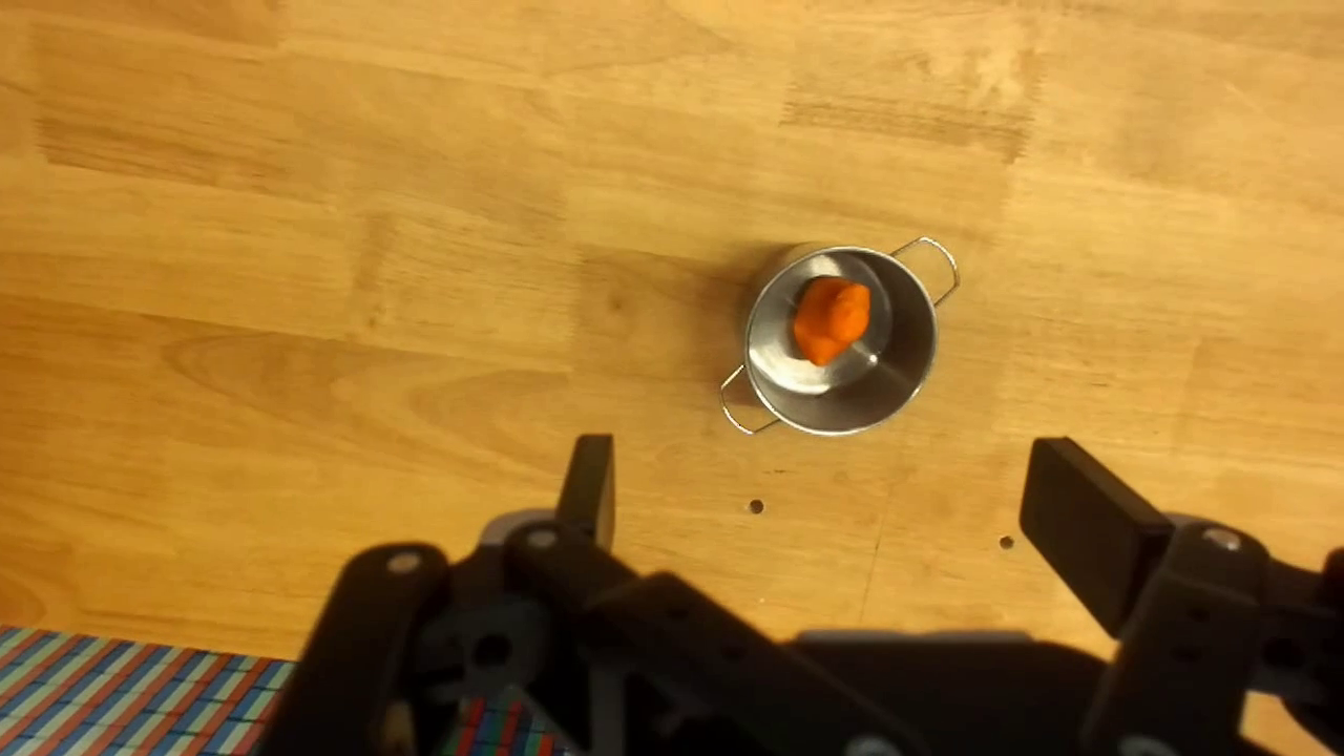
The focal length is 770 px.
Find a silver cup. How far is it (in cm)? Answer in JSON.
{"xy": [866, 408], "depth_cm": 42.8}
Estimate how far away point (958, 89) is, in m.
0.412
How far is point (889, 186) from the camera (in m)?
0.425
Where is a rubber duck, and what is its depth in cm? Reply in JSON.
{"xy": [830, 320], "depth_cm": 39.1}
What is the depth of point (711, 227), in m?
0.432
